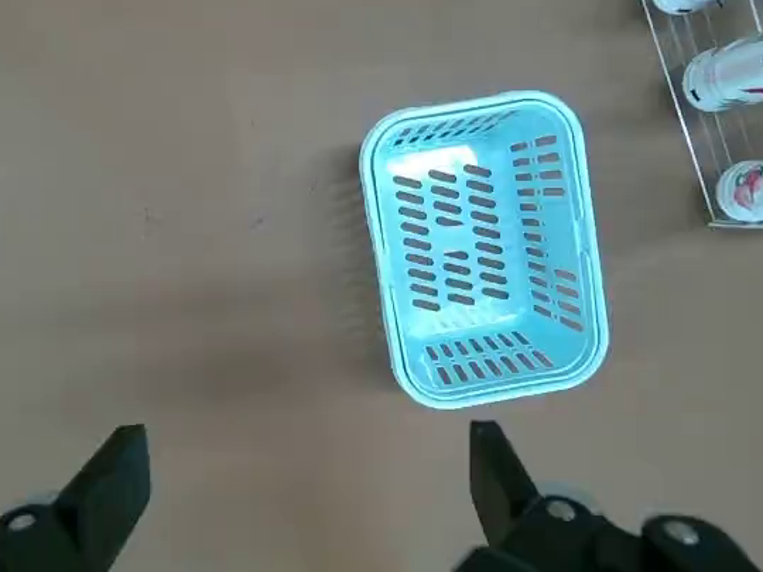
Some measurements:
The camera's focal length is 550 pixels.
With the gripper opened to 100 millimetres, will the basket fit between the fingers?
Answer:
No.
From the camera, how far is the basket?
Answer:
486 millimetres.
